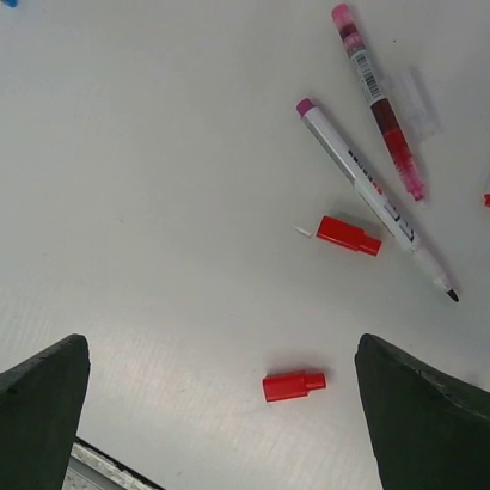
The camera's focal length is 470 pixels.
In top-left-origin pixel coordinates, is the y of the red-ended pen located at [355, 47] minus the y of the red pen cap located at [334, 230] negative or positive?
Negative

If paint floods the photo upward from the bottom, does the magenta cap located at [307, 104] stay clear of it longer than the red pen cap located at [334, 230]?
Yes

